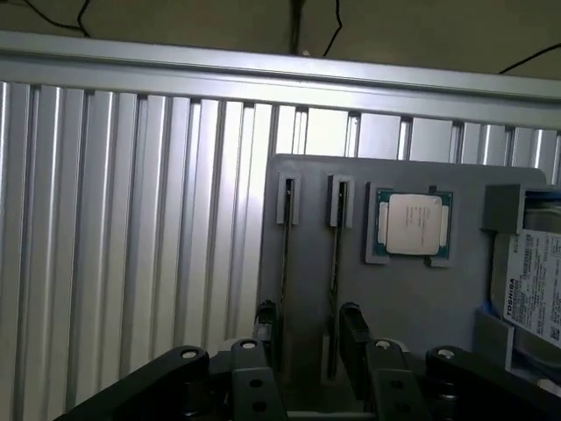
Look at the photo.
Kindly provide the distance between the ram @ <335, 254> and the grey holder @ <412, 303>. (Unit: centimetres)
Around 6.9 cm.
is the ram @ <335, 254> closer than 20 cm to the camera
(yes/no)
No.
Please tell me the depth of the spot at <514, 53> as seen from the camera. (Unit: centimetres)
Around 107.8 cm.
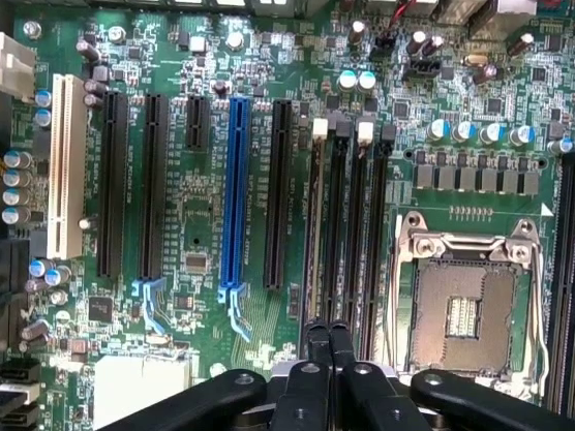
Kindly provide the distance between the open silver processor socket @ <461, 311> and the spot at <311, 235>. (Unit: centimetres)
Around 8.4 cm.
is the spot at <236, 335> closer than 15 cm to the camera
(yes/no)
No.
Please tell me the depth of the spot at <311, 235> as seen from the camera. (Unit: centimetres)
Around 20.1 cm.
